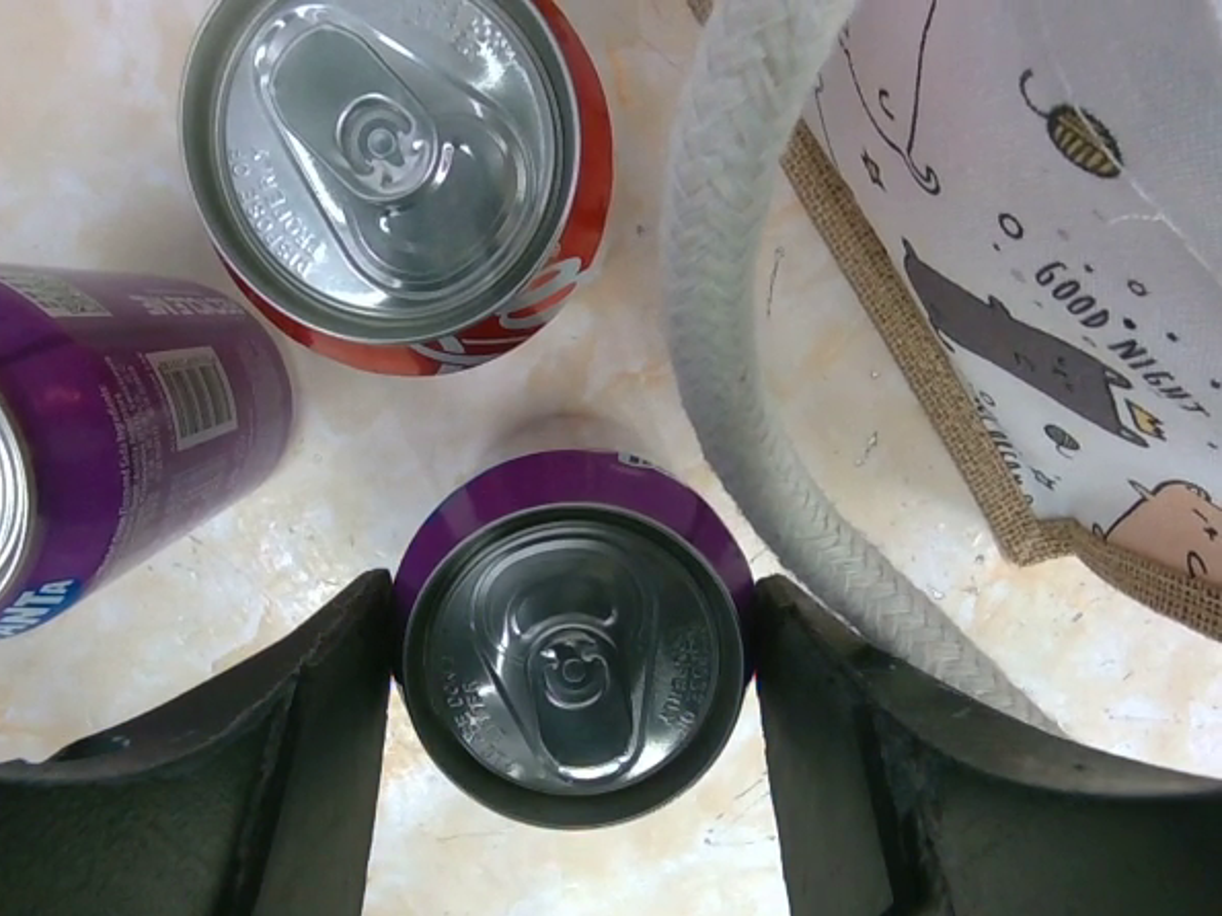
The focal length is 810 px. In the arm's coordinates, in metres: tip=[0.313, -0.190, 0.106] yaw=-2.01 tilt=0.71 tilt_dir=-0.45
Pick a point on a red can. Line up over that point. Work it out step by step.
Red can: at (403, 159)
Spot straight below the gripper: (580, 597)
Error right in the picture ≈ -0.023 m
Error up in the picture ≈ 0.071 m
Picture right, in the arm's axes = (cos(yaw), sin(yaw)) = (cos(-2.01), sin(-2.01)) = (-0.425, -0.905)
Picture up, in the arm's axes = (-sin(yaw), cos(yaw)) = (0.905, -0.425)
Move = error right × picture right + error up × picture up = -0.023 × (-0.425, -0.905) + 0.071 × (0.905, -0.425) = (0.074, -0.009) m
Goal = tip + move = (0.313, -0.190) + (0.074, -0.009) = (0.387, -0.199) m
Length of the move = √(0.074² + (-0.009)²) = 0.075 m
Lined up to begin with (within 0.02 m)? 0.075 ≥ 0.02, so no
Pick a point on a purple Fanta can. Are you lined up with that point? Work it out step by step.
Purple Fanta can: at (93, 411)
Spot straight below the gripper: (580, 597)
Error right in the picture ≈ -0.077 m
Error up in the picture ≈ 0.035 m
Picture right, in the arm's axes = (cos(yaw), sin(yaw)) = (cos(-2.01), sin(-2.01)) = (-0.425, -0.905)
Picture up, in the arm's axes = (-sin(yaw), cos(yaw)) = (0.905, -0.425)
Move = error right × picture right + error up × picture up = -0.077 × (-0.425, -0.905) + 0.035 × (0.905, -0.425) = (0.064, 0.055) m
Goal = tip + move = (0.313, -0.190) + (0.064, 0.055) = (0.377, -0.135) m
Length of the move = √(0.064² + 0.055²) = 0.084 m
Lined up (within 0.02 m)? 0.084 ≥ 0.02, so no
